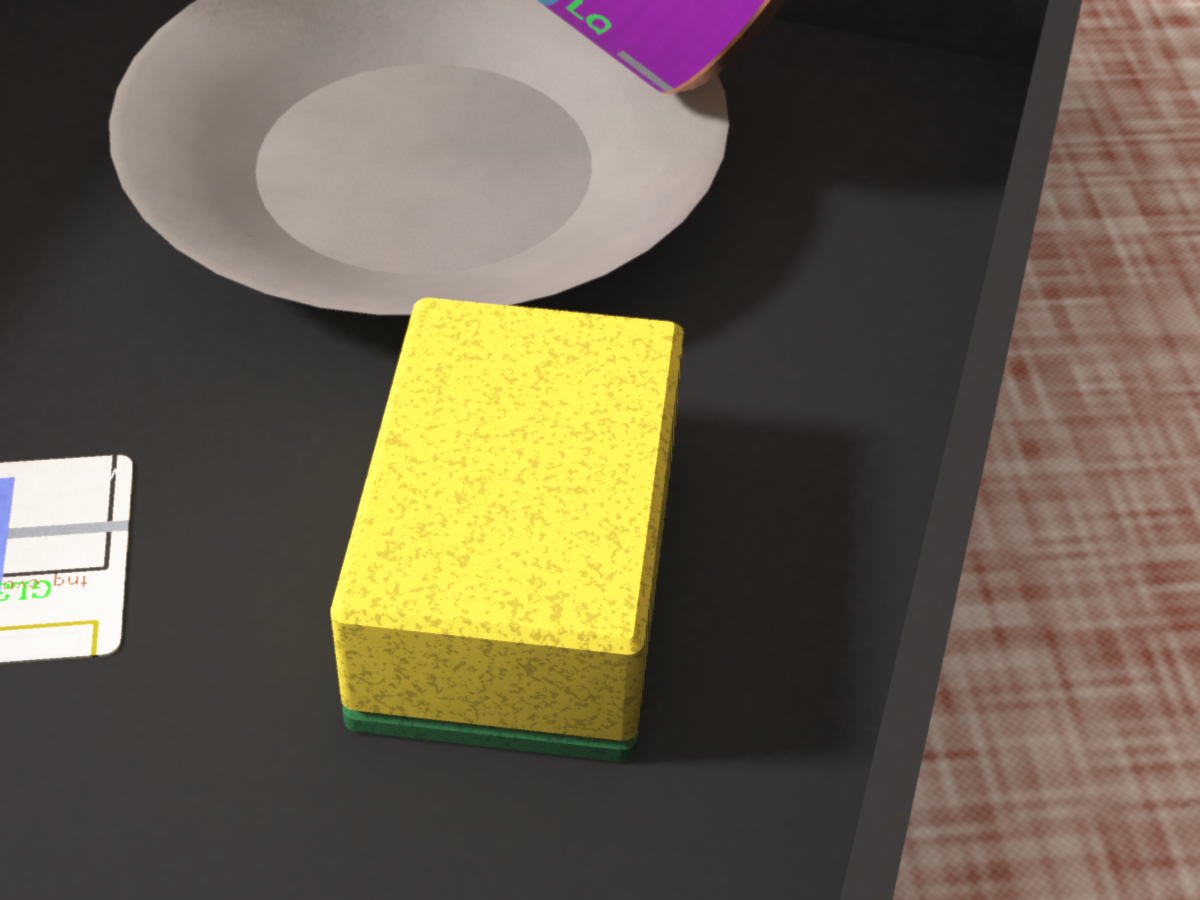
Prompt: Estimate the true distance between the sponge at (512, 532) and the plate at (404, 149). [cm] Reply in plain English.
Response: The direct distance between the sponge at (512, 532) and the plate at (404, 149) works out to 16.2 cm.

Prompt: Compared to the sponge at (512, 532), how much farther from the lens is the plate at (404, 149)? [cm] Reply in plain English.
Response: With the sponge at (512, 532) set to zero depth, the plate at (404, 149) sits at 13.0 cm.

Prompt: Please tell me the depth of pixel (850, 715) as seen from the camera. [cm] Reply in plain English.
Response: From where the picture was taken, pixel (850, 715) is about 37.2 cm away.

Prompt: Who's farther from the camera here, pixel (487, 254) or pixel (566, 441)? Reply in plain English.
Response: Of pixel (487, 254) and pixel (566, 441), the one farther from the camera is pixel (487, 254).

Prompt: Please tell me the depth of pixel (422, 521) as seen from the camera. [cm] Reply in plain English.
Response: The distance from the camera to pixel (422, 521) is 35.5 cm.

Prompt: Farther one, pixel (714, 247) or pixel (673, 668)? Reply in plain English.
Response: In terms of distance to the camera, between pixel (714, 247) and pixel (673, 668) the larger belongs to pixel (714, 247).

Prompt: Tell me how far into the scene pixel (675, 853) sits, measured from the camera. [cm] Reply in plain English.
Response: Pixel (675, 853) is at a depth of 34.9 cm.

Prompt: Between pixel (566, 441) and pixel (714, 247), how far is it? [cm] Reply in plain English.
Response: From pixel (714, 247) to pixel (566, 441) it is 11.3 cm.

